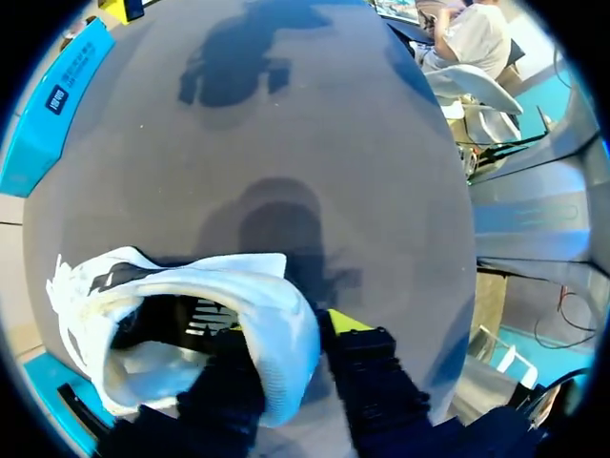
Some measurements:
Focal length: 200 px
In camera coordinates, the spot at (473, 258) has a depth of 8 inches.
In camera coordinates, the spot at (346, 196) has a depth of 7 inches.
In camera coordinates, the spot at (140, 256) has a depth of 6 inches.
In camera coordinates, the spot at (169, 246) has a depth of 6 inches.
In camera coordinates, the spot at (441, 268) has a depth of 7 inches.
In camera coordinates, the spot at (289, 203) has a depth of 7 inches.
